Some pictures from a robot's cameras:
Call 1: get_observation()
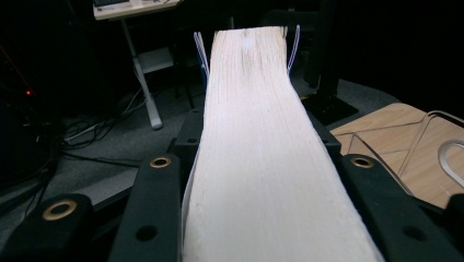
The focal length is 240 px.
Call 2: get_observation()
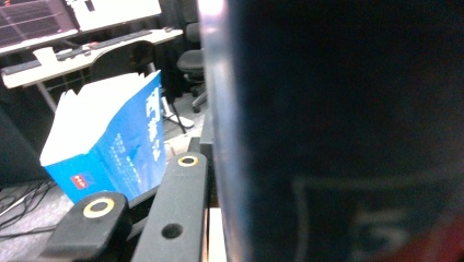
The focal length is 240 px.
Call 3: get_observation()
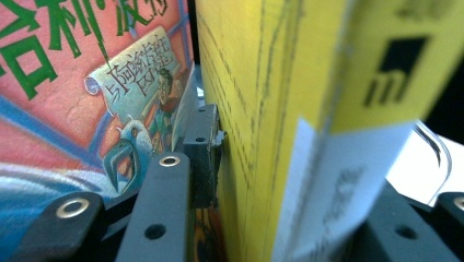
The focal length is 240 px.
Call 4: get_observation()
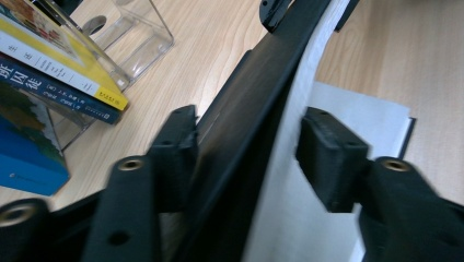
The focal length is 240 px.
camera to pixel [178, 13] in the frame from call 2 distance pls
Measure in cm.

About 220 cm.

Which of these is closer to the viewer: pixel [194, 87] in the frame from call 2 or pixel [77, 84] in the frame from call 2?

Pixel [77, 84] in the frame from call 2.

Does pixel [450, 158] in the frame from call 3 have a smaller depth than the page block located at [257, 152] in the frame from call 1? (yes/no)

No.

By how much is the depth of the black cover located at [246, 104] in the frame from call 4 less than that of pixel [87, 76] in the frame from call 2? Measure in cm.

157 cm.

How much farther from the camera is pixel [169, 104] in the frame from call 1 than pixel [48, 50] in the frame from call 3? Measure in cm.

178 cm.

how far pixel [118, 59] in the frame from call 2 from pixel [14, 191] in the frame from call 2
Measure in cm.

About 117 cm.

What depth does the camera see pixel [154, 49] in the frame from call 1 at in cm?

About 169 cm.

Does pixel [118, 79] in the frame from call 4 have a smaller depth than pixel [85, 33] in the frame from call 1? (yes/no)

Yes.

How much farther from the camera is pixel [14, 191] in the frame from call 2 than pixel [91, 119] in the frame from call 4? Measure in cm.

133 cm.

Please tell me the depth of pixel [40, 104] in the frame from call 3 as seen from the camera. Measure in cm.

About 6 cm.

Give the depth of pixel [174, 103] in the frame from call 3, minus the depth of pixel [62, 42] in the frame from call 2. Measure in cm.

-135 cm.

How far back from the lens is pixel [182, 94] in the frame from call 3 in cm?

About 17 cm.

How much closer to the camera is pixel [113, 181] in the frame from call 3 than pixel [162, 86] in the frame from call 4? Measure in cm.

20 cm.

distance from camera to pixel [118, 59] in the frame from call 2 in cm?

About 146 cm.

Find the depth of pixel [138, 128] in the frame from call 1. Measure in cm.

About 164 cm.

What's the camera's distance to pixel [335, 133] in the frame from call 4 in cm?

About 8 cm.

